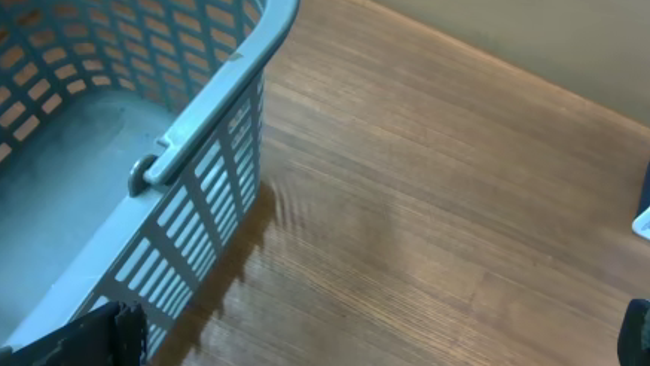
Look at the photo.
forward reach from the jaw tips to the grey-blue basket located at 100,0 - 36 cm.
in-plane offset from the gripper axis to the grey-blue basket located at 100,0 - Left by 24 cm, then up by 1 cm.
